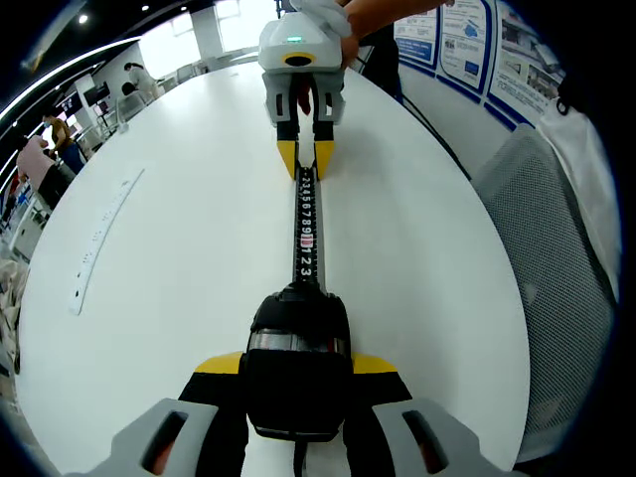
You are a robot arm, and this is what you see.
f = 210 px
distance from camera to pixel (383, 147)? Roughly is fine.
28 cm
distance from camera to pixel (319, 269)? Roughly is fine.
18 cm
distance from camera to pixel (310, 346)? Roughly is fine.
8 cm
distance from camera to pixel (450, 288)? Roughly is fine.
16 cm
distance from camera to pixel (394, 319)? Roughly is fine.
16 cm
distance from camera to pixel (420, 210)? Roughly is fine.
21 cm
